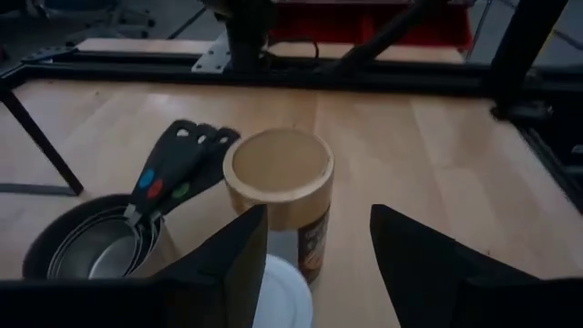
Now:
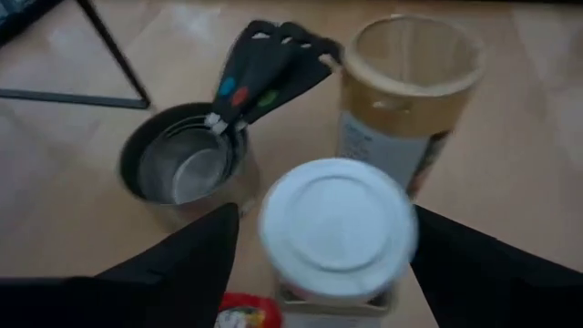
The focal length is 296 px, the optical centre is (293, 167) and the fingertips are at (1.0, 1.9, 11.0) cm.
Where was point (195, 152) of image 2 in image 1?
[115, 241]
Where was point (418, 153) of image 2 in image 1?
[295, 243]
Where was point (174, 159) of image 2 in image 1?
[92, 249]
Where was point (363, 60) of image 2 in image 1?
[236, 175]
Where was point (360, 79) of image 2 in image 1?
[235, 190]
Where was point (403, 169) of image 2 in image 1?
[292, 255]
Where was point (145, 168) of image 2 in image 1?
[59, 260]
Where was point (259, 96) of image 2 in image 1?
[173, 188]
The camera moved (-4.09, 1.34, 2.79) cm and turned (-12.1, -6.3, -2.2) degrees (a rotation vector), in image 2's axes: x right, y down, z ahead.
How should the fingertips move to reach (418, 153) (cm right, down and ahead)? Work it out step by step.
In image 1: (295, 243)
Lens distortion: small
Corrected for the turn = (295, 243) rotated by (12.1, 6.3, 2.2) degrees = (326, 180)
Parallax in x = 326 - 418 = -92 px
Pixels from centre = 326 - 293 = 33 px
Depth = (focal length · move right - pixels from centre · move ahead) / parallax = (296 · (-4.09) - 33 · 2.79) / (-92) = (-1210.64 - 92.07) / (-92) = -1302.71 / (-92) = 14.2 cm
Right of the camera = (x - centre x) · depth / focal length = (418 - 293) · 14.2 / 296 = 6.0 cm
Down from the camera = (y - centre y) · depth / focal length = (153 - 167) · 14.2 / 296 = -0.7 cm
Offset = (right, down, depth) - fingertips = (6.0, -0.7, 14.2) - (1.0, 1.9, 11.0) = (5.0, -2.6, 3.2) cm
Between the fingers? no
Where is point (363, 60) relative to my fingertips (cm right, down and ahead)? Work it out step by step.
In image 1: (236, 175)
Lens distortion: small
Corrected for the turn = (236, 175) rotated by (12.1, 6.3, 2.2) degrees = (270, 111)
Parallax in x = 270 - 363 = -93 px
Pixels from centre = 270 - 293 = -23 px
Depth = (focal length · move right - pixels from centre · move ahead) / parallax = (296 · (-4.09) - (-23) · 2.79) / (-93) = (-1210.64 - (-64.17)) / (-93) = -1146.47 / (-93) = 12.3 cm
Right of the camera = (x - centre x) · depth / focal length = (363 - 293) · 12.3 / 296 = 2.9 cm
Down from the camera = (y - centre y) · depth / focal length = (60 - 167) · 12.3 / 296 = -4.4 cm
Offset = (right, down, depth) - fingertips = (2.9, -4.4, 12.3) - (1.0, 1.9, 11.0) = (1.9, -6.3, 1.3) cm
Between the fingers? no
